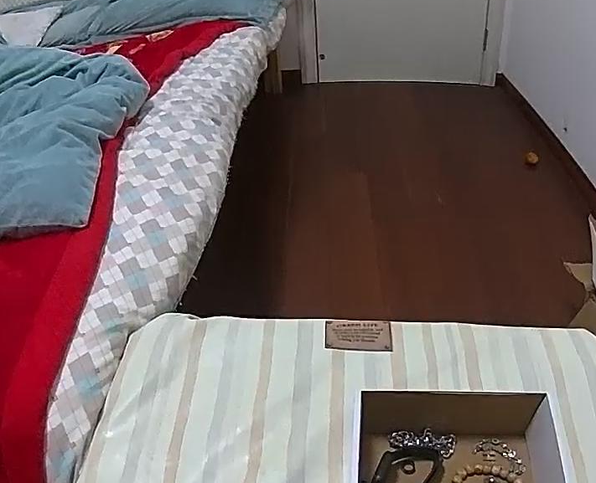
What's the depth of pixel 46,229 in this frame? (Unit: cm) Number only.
69.8
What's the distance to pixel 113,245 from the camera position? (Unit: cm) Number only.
69.9
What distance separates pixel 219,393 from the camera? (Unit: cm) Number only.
51.8
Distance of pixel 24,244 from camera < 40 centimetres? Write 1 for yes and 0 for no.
0
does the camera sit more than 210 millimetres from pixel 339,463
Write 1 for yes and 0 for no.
1
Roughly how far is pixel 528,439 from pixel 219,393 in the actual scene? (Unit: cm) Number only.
32.1
